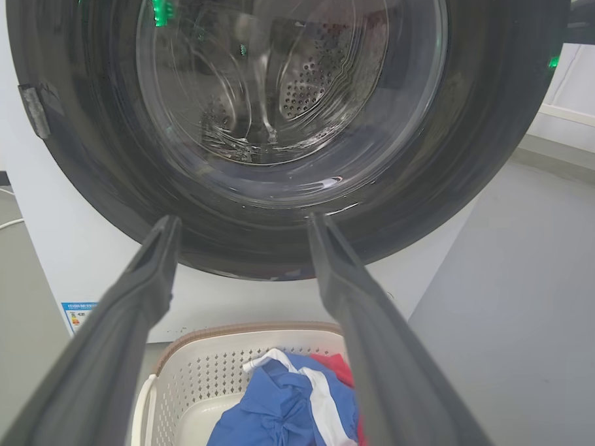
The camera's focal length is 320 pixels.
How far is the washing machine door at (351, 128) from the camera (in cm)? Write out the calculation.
Physical size ~ 47.9 cm
Endpoints: (34, 128), (527, 128)
Size in the image = 527 - 34 = 493 px
Distance = focal length * physical size / size in the image = 320 * 47.9 / 493 = 31.1 cm
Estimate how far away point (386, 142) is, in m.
0.389
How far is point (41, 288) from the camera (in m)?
0.662
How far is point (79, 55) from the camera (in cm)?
27.5
